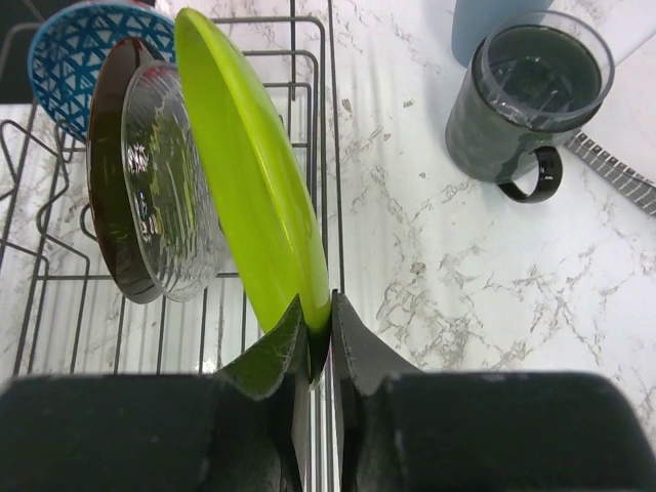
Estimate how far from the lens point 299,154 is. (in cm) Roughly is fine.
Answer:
around 35 centimetres
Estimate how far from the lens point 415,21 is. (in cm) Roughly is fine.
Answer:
around 39 centimetres
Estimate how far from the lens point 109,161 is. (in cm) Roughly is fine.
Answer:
around 18 centimetres
